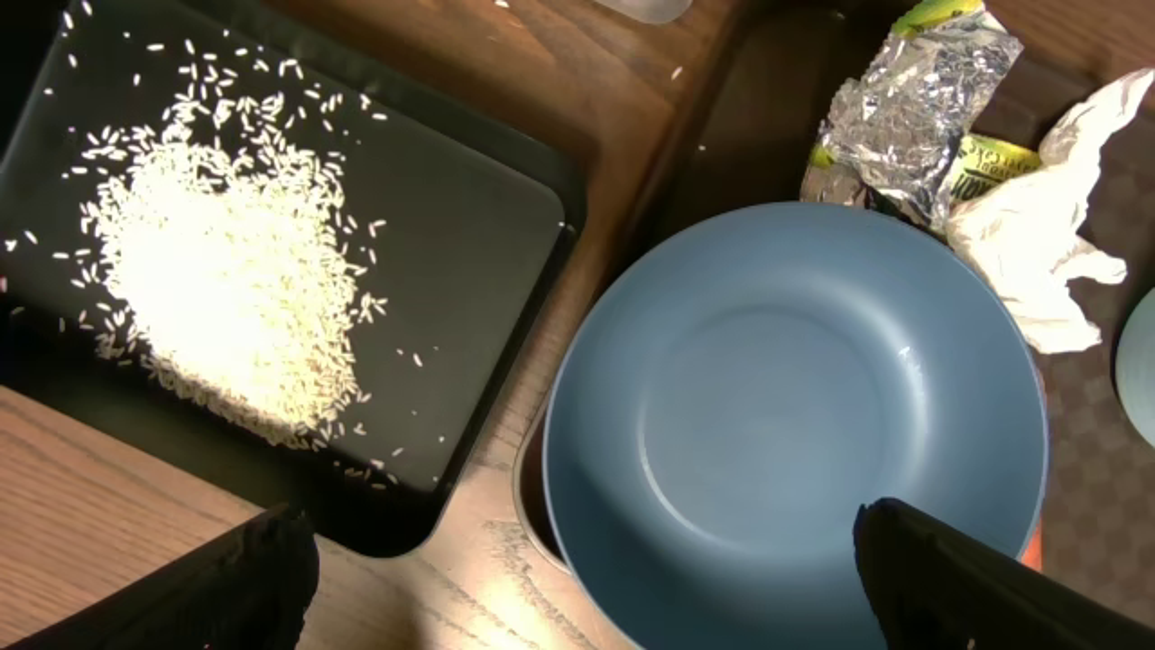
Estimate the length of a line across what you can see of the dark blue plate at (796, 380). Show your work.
True size ≈ 19.8 cm
Edge pixels: (547, 424), (1045, 428)
Size in the image = √((1045 − 547)² + (428 − 424)²) = 498 px
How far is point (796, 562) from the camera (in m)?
0.28
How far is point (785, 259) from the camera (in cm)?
25.6
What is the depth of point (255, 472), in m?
0.28
